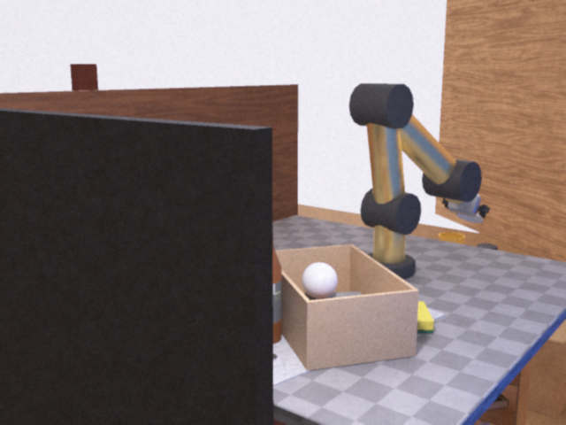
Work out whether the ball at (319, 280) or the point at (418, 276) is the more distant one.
point at (418, 276)

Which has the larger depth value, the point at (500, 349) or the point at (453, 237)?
point at (453, 237)

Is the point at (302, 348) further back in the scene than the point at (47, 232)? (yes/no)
yes

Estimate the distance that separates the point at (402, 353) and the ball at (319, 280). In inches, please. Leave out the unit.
7.7

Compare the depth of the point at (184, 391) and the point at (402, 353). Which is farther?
point at (402, 353)

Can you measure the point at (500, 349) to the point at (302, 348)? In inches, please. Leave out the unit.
14.3

